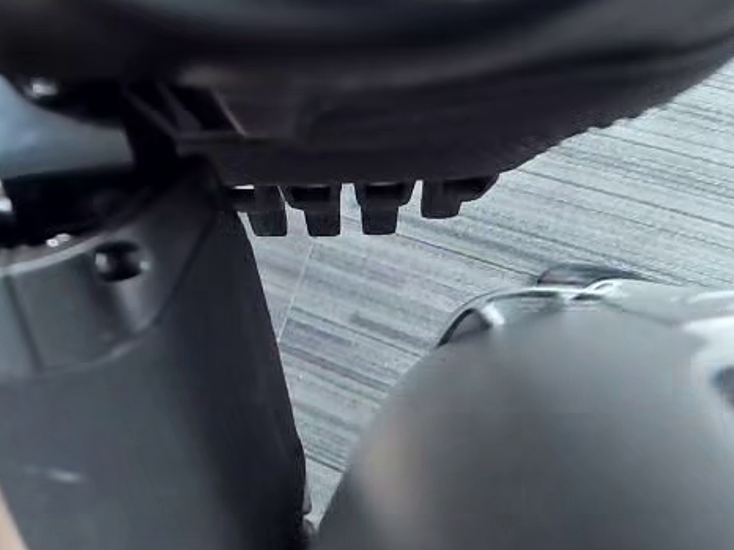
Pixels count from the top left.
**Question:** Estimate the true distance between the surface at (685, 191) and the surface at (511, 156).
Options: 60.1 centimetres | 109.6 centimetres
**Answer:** 60.1 centimetres

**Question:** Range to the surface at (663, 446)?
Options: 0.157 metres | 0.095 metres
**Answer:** 0.095 metres

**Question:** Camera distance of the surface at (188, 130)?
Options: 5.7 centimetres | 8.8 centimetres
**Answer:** 5.7 centimetres

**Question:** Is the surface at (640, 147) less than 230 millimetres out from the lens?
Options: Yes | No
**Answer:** No

